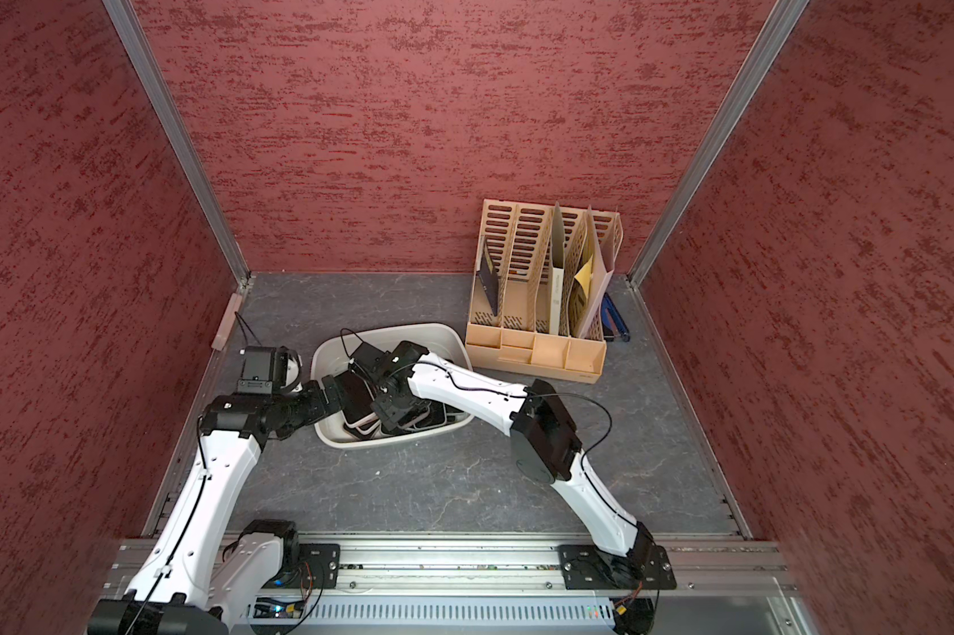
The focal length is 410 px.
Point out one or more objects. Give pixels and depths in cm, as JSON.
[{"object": "dark blue booklet", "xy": [486, 274], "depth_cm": 112.0}]
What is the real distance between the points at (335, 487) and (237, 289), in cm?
71.3
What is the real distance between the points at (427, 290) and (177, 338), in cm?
64.8
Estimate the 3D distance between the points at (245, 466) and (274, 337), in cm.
62.0
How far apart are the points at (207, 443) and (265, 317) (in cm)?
67.2
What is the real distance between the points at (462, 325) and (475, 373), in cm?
39.7
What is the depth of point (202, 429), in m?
0.511
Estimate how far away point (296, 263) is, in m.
1.245
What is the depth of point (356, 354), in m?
0.739
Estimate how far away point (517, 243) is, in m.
1.118
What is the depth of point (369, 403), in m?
0.834
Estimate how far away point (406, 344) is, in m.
0.690
